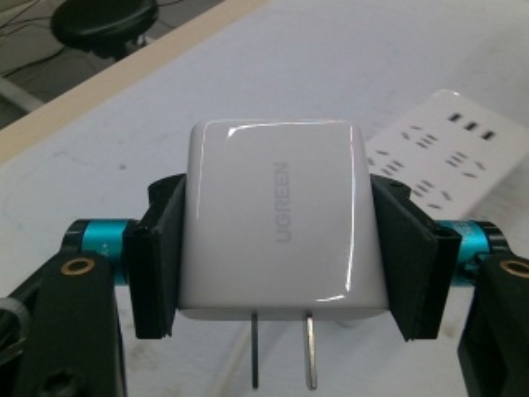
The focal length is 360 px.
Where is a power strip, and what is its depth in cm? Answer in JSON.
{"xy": [453, 146], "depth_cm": 27.0}
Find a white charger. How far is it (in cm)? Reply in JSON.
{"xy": [283, 257], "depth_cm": 8.6}
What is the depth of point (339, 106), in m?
0.350
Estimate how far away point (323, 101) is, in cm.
35.6
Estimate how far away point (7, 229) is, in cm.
28.0
